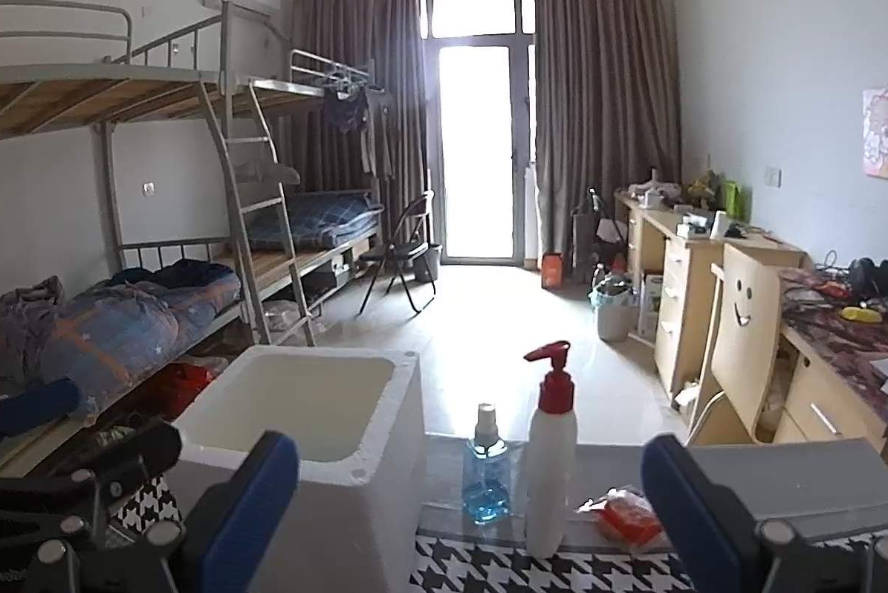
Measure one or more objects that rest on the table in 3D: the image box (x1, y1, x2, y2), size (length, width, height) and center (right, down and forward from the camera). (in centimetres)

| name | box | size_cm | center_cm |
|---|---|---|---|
| clear blue spray bottle | [462, 403, 512, 525] | [4.4, 2.0, 11.8] | [3.9, 15.6, 38.7] |

